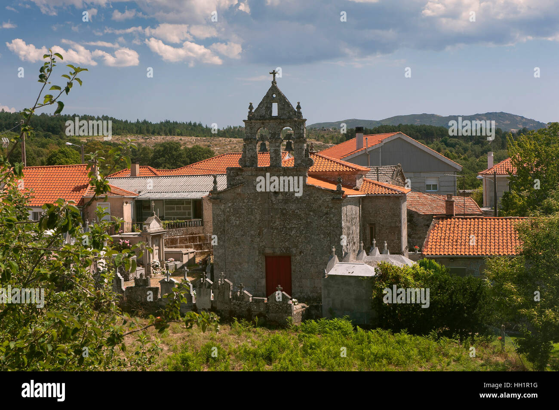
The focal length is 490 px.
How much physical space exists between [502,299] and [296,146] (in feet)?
35.6

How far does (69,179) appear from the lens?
3378 centimetres

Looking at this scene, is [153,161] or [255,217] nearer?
[255,217]

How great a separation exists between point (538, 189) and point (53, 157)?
2087 inches

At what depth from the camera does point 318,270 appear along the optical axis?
73.7 ft

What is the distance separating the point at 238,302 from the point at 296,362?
570cm

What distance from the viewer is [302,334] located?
57.9 ft

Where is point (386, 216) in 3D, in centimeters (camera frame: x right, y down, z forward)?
(597, 65, 2730)

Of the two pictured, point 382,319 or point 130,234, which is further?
point 130,234

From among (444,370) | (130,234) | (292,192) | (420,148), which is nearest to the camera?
(444,370)

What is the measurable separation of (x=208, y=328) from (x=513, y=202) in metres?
24.3

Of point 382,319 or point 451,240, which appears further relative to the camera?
point 451,240

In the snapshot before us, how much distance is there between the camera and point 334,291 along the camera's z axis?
19281mm

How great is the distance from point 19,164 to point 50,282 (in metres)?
1.97

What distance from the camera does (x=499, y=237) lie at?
22594mm

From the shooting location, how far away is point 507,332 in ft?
63.4

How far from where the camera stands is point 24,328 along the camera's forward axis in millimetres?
6750

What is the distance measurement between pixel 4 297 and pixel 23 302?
2.92 ft

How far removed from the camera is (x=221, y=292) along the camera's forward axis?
20.4 metres

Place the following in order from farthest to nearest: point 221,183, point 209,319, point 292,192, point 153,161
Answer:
point 153,161
point 221,183
point 292,192
point 209,319

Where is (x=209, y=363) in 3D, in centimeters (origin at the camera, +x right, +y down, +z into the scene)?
(-221, 498, 1532)

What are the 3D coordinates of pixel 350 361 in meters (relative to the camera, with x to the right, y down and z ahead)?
(2.18, 4.82, 15.02)

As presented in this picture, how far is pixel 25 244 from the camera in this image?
7379mm
